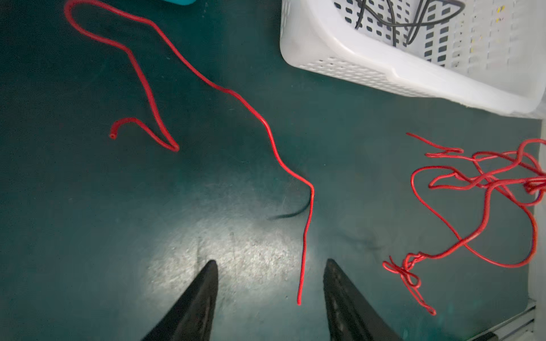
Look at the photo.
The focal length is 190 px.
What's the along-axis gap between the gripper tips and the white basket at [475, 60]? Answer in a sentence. Depth-wise, along the approach, the white basket at [475, 60] lies in front of the fingers by 16.8cm.
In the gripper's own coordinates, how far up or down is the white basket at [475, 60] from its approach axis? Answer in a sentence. For the arm to point straight at the white basket at [475, 60], its up/down shift in the tool frame is 8.8cm up.
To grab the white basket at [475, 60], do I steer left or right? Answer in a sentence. To reach the white basket at [475, 60], the hand has to go right.
